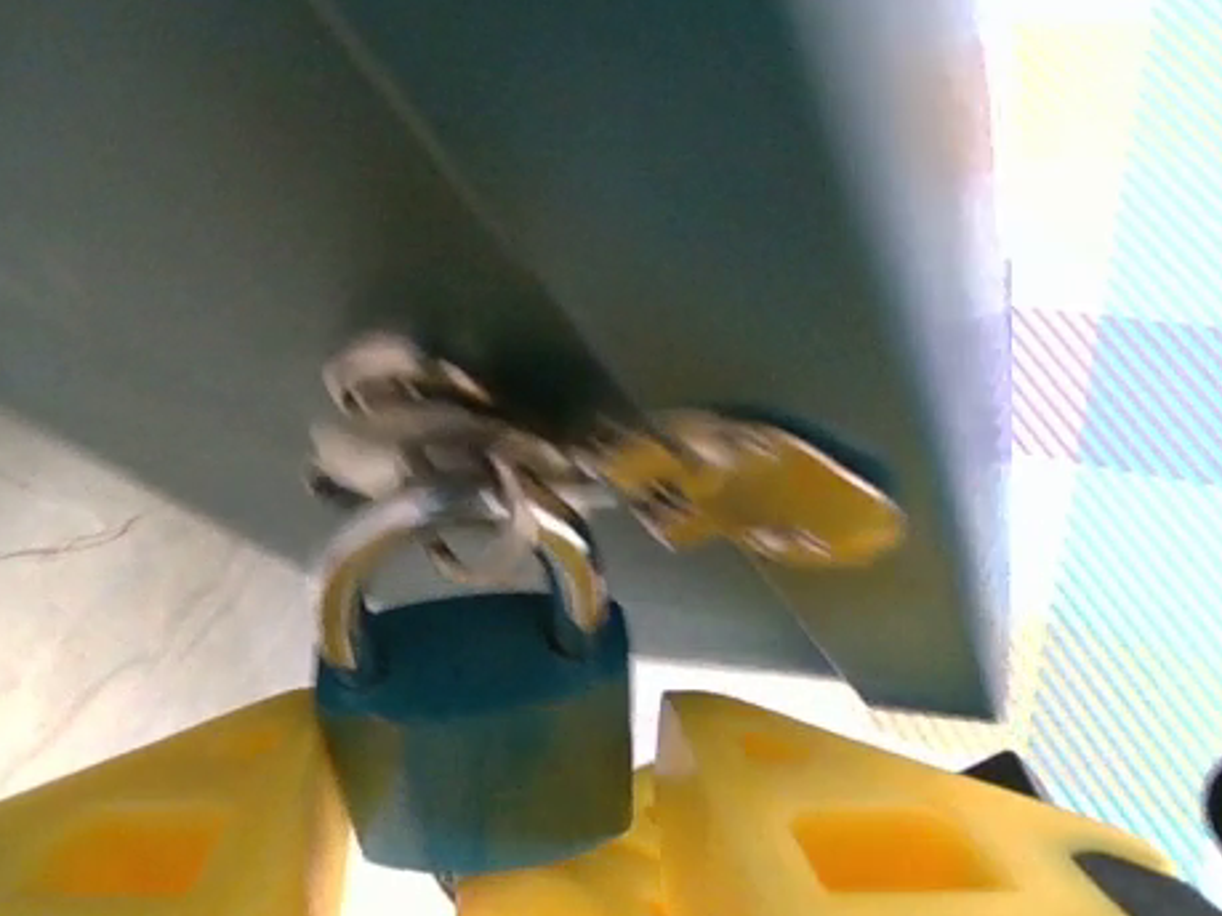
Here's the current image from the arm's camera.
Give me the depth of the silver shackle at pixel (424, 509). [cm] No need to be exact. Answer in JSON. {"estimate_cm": 7}
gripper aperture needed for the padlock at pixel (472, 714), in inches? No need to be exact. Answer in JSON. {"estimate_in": 1}
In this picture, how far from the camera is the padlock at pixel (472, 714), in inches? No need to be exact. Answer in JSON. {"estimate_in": 3}
